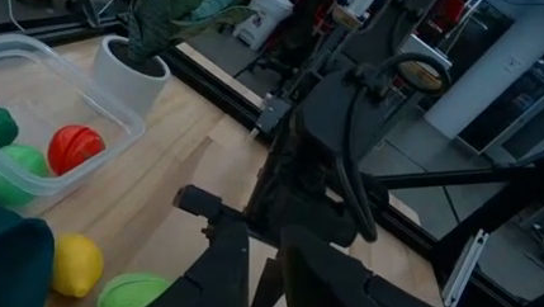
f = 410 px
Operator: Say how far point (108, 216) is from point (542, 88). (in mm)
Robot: 5865 millimeters
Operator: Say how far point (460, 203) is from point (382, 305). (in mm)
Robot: 4349 millimeters
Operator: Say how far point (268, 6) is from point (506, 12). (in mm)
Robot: 3038 millimeters
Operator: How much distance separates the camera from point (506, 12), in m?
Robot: 5.093 meters
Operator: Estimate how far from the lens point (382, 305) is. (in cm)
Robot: 6.4 centimeters
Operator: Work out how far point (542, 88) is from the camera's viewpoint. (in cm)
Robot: 517.0 centimeters
